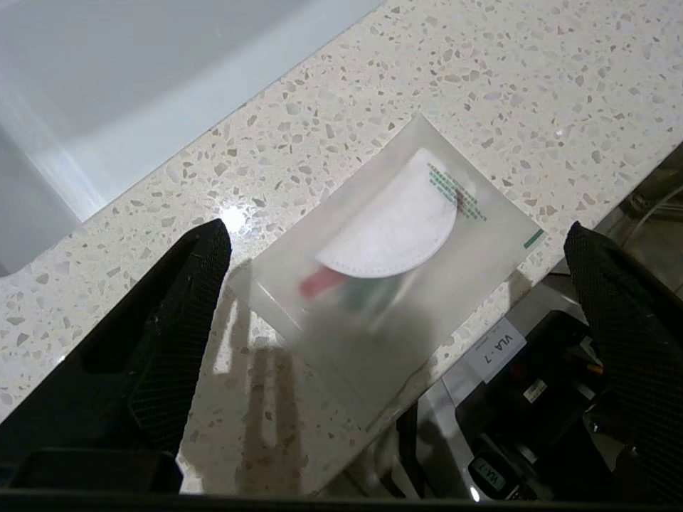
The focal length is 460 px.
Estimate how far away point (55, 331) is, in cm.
16.1
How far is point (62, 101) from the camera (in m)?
0.325
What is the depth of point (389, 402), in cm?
16.3
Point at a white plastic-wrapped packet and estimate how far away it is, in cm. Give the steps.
Pixel: (371, 279)
Edges: (297, 353), (485, 178)
Apparent size = √((485 - 297)² + (353 - 178)²) = 257 px
True size ≈ 9.8 cm
Depth = focal length × true size / apparent size = 460 × 9.8 / 257 = 17.5 cm
